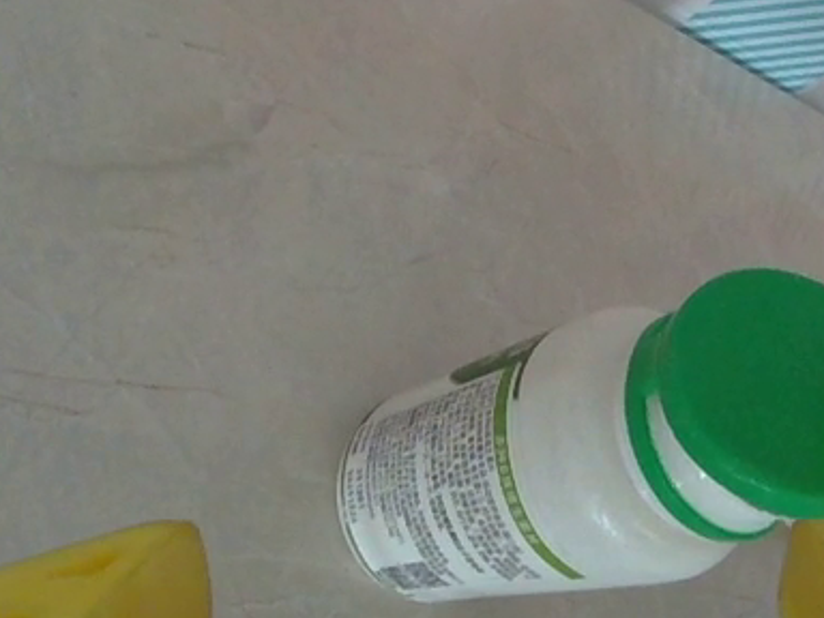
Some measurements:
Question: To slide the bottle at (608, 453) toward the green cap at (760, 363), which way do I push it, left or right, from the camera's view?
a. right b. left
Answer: a

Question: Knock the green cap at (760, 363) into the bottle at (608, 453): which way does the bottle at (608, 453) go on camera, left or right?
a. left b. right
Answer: a

